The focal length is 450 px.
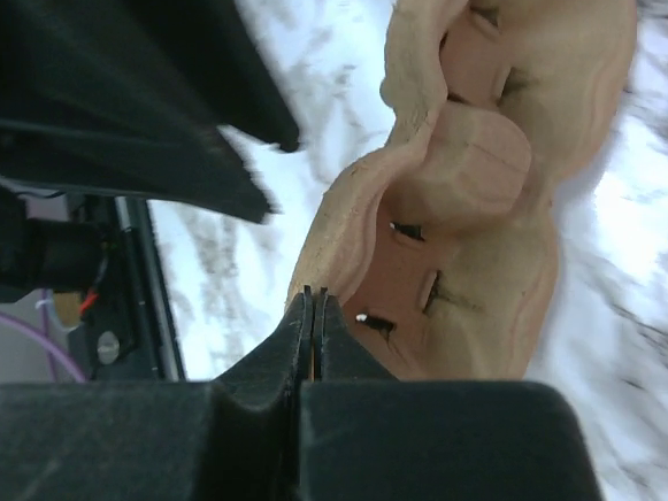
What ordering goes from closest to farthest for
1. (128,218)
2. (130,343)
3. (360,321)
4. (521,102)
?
(360,321), (521,102), (130,343), (128,218)

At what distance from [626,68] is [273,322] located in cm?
24.8

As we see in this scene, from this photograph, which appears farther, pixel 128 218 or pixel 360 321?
pixel 128 218

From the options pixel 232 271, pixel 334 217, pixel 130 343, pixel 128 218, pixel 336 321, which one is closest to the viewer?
pixel 336 321

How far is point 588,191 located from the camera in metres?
0.215

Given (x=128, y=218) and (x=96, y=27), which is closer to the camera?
(x=96, y=27)

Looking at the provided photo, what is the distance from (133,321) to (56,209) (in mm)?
168

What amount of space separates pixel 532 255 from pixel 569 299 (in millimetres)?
42

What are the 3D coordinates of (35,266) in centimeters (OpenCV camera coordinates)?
(-24.5, 1.3, 36.7)

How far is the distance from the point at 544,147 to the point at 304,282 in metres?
0.131

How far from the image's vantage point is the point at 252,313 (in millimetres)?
326

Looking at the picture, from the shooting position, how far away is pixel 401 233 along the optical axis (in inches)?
7.47

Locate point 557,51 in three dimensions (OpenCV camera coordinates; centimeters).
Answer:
(10.3, -9.2, 20.5)

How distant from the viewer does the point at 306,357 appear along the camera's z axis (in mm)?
97

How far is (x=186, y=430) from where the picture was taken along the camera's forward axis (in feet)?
0.110

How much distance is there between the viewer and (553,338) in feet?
0.714

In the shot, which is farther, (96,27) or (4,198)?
(4,198)

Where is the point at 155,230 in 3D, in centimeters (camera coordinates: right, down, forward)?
(-15.7, -1.8, 39.8)

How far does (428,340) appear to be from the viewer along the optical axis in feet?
0.656

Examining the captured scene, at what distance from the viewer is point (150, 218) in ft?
1.332

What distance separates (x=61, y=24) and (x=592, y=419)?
24.2cm

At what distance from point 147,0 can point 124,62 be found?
4.3 centimetres

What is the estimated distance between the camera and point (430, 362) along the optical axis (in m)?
0.198
